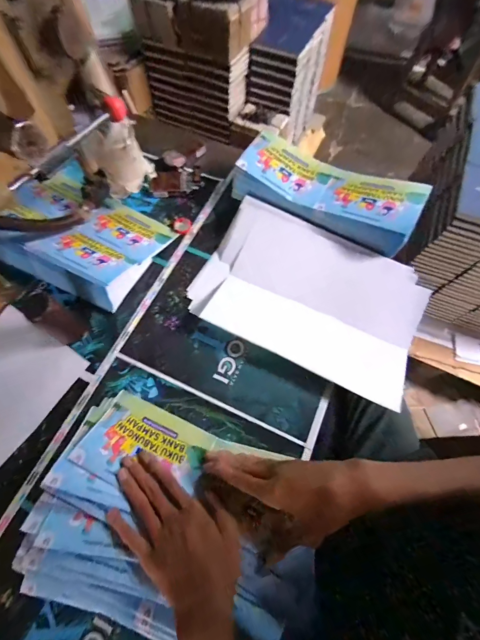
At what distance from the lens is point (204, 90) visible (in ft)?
4.277

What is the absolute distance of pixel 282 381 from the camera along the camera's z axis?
1.409 ft

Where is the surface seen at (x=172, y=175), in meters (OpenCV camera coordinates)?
(-0.135, -0.285, 0.581)

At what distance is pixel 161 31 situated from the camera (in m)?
1.206

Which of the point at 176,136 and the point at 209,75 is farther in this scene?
the point at 176,136

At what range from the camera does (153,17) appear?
1182 mm

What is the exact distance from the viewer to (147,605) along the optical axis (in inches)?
12.15

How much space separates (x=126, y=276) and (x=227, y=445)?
0.969 ft

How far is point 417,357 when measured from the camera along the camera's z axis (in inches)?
45.45

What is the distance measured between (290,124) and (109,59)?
0.894 metres

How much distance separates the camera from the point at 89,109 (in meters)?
0.395

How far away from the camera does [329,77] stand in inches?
82.50

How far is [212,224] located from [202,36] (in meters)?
1.097

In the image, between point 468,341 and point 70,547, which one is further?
point 468,341

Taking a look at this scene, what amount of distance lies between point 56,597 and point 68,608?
0.019m

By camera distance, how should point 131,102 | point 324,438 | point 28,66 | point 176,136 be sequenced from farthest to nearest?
point 176,136 > point 131,102 > point 324,438 > point 28,66

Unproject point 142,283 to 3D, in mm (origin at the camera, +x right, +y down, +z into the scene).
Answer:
(-164, -60, 485)

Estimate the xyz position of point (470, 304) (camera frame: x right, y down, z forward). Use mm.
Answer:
(847, -54, 1095)

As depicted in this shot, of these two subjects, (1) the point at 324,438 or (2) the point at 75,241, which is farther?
(2) the point at 75,241

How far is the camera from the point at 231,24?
1.079 meters

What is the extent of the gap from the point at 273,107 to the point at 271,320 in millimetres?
1309

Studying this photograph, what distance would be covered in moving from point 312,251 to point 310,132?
1.629m

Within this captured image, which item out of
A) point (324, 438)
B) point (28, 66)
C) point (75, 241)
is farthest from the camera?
point (75, 241)
